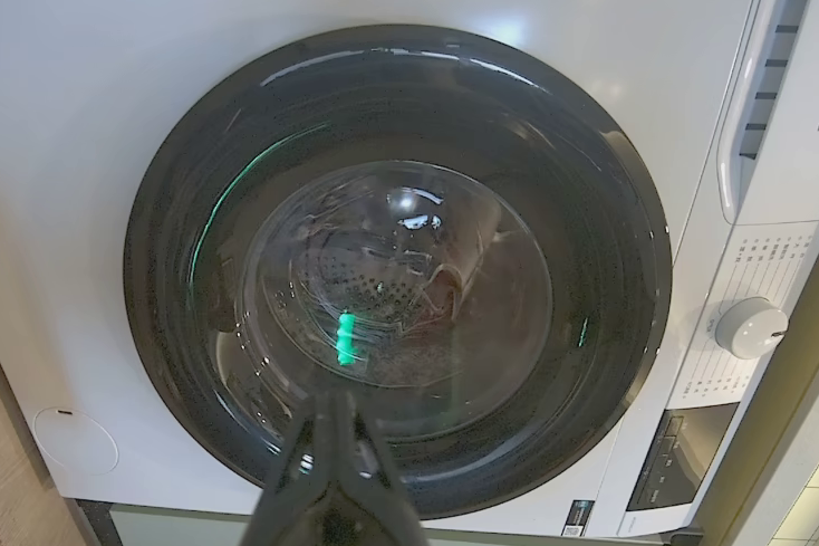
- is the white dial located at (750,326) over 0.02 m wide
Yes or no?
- Yes
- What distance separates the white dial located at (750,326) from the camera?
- Approx. 466 mm
